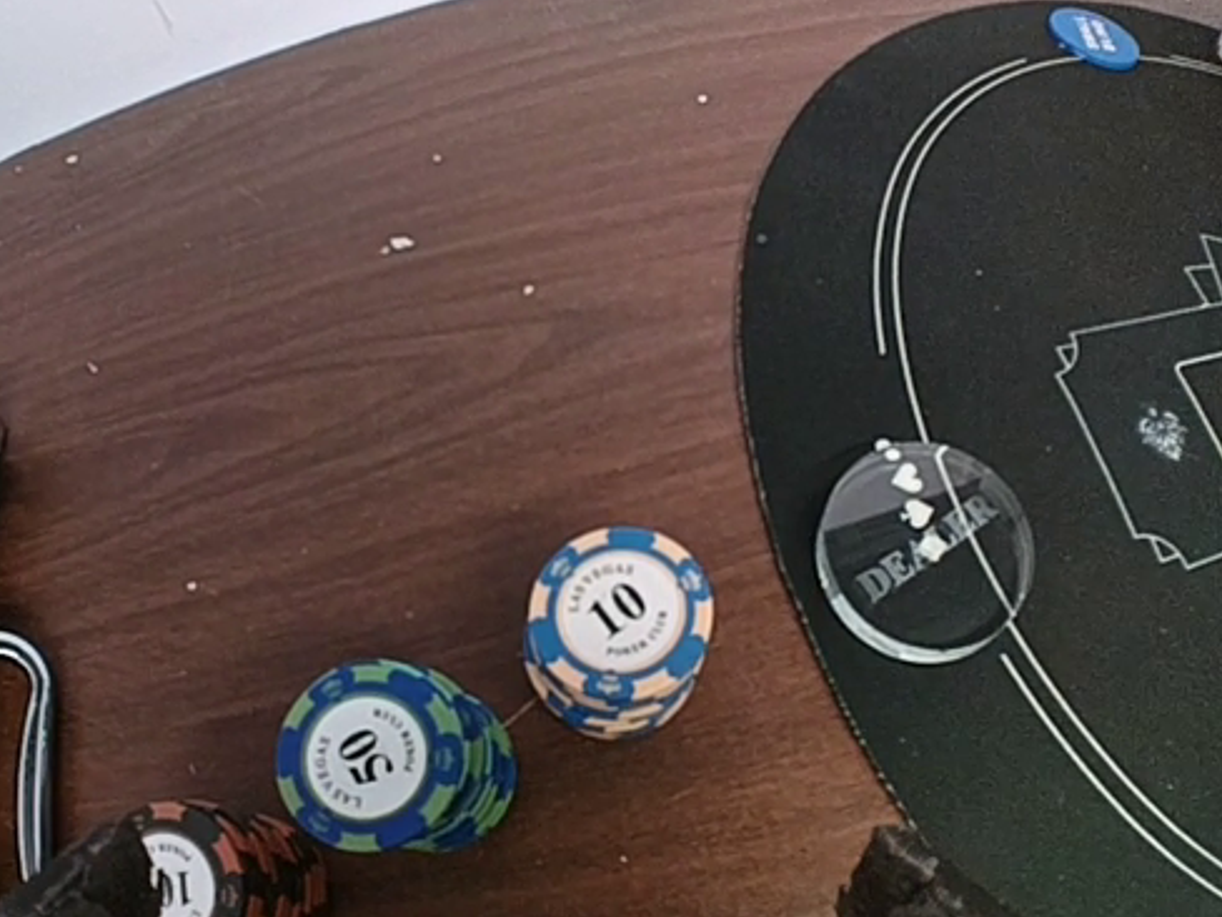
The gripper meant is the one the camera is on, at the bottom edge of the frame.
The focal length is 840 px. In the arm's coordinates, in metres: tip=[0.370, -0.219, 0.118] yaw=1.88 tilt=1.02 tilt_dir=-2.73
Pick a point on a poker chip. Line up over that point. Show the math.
Poker chip: at (622, 602)
Where the gripper would land: (566, 915)
Gap right in the image ~ 0.017 m
Gap up in the image ~ 0.065 m
Image right, in the arm's axes = (cos(yaw), sin(yaw)) = (cos(1.88), sin(1.88)) = (-0.304, 0.953)
Image up, in the arm's axes = (-sin(yaw), cos(yaw)) = (-0.953, -0.304)
Move = gap right * image right + gap up * image up = 0.017 * (-0.304, 0.953) + 0.065 * (-0.953, -0.304) = (-0.067, -0.004) m
Goal = tip + move = (0.370, -0.219) + (-0.067, -0.004) = (0.303, -0.223) m
Length of the move = sqrt((-0.067)**2 + (-0.004)**2) = 0.067 m
Already lined up (within 0.02 m)? 0.067 >= 0.02, so no
